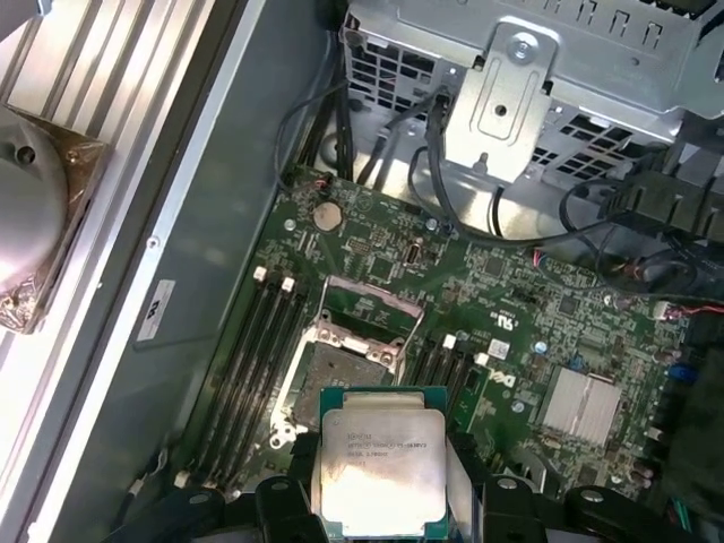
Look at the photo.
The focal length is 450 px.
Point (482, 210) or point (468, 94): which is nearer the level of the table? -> point (482, 210)
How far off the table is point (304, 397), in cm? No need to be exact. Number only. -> 2
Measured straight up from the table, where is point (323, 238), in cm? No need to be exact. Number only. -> 2
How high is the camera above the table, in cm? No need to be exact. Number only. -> 33
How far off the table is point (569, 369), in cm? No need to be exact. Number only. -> 2
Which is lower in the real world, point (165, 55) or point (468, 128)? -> point (165, 55)
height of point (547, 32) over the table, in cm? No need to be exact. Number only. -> 10
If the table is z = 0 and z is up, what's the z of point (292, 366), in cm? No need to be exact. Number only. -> 2
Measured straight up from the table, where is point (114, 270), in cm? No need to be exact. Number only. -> 17
